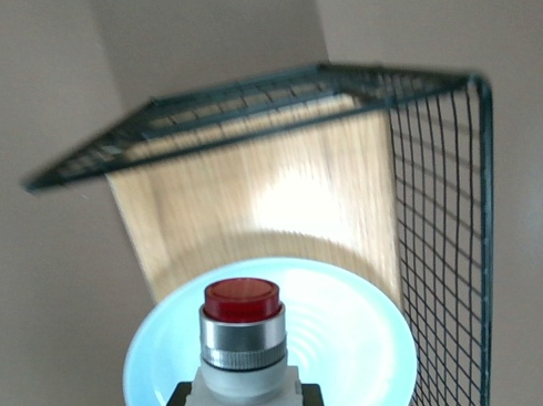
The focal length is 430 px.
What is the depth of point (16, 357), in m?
0.452
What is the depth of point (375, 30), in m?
0.352
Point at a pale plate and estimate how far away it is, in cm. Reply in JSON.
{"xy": [351, 344], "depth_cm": 28.6}
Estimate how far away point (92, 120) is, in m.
0.362
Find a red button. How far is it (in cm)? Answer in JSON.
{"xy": [235, 300], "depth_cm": 12.3}
